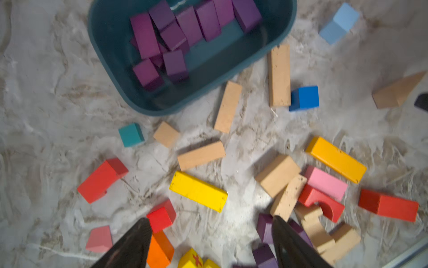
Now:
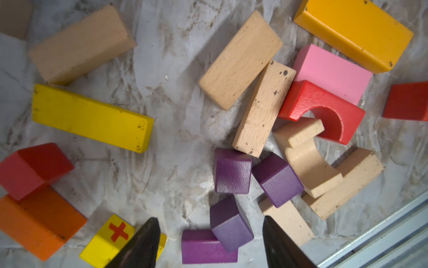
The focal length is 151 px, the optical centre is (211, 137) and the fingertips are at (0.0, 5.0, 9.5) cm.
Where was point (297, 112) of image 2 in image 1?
[308, 202]
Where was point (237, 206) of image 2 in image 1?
[272, 252]
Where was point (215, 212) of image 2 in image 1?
[257, 254]
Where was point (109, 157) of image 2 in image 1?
[197, 210]
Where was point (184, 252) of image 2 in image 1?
out of view
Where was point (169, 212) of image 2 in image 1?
[226, 251]
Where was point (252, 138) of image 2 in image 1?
[283, 211]
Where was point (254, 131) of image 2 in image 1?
[284, 207]
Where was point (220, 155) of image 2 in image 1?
[265, 219]
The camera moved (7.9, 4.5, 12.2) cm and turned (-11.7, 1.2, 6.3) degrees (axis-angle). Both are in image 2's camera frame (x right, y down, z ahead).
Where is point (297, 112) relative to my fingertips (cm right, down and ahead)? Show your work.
Same point in image 1: (308, 202)
Lens distortion: small, but non-square pixels can throw off triangulation
Depth: about 11.8 cm
Right of the camera = (x - centre x) * depth / focal length = (297 - 211) * 11.8 / 151 = 6.7 cm
Down from the camera = (y - centre y) * depth / focal length = (112 - 137) * 11.8 / 151 = -2.0 cm
From the fingertips = (right, down, depth) - fingertips = (6.7, -2.0, 11.8) - (0.0, 5.0, 9.5) = (6.7, -7.0, 2.3) cm
If I closed now, would that point be between the fingertips? no
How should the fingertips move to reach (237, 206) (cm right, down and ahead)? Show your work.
Same point in image 1: (272, 252)
Lens distortion: small
With the camera's turn undone = (272, 252) rotated by (11.7, -1.2, -6.3) degrees = (271, 203)
Shift in x = 271 - 237 = 34 px
Pixels from centre = 271 - 211 = 60 px
Depth = (focal length * move right - pixels from centre * move ahead) / shift = (151 * 7.9 - 60 * 12.2) / 34 = (1192.9 - 732) / 34 = 460.9 / 34 = 13.6 cm
Right of the camera: about 2.3 cm
Down from the camera: about 5.7 cm
From the fingertips = (right, down, depth) - fingertips = (2.3, 5.7, 13.6) - (0.0, 5.0, 9.5) = (2.3, 0.7, 4.1) cm
If I closed now, would that point be between the fingertips? no
